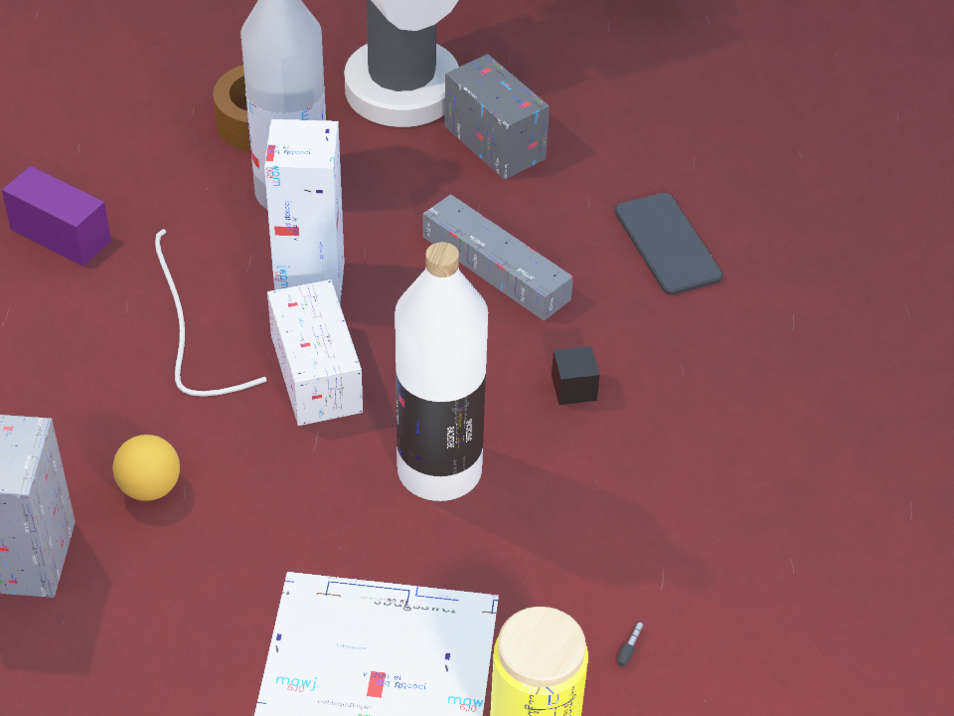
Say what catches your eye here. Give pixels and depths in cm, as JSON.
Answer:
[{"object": "jar", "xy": [539, 665], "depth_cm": 159.9}, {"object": "box", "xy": [499, 257], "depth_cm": 209.1}]

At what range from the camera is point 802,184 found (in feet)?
7.35

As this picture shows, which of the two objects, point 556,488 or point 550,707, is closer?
point 550,707

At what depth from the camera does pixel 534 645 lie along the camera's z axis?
1.61 m

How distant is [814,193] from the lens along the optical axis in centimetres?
223.1

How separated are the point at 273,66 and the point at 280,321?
0.924 ft

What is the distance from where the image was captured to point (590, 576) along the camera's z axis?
1.85m

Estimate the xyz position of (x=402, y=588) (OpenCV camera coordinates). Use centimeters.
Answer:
(-7.3, 22.6, 183.5)

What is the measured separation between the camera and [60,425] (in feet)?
6.44

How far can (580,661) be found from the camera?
5.267ft

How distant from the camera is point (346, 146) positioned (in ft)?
7.44

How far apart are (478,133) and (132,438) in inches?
23.88

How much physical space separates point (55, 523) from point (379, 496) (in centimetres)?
32.6

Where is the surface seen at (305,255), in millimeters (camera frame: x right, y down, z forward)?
(-185, -111, 2022)

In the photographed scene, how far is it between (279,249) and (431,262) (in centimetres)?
36.2

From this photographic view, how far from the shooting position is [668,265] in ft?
7.00

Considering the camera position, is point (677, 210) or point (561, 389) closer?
point (561, 389)
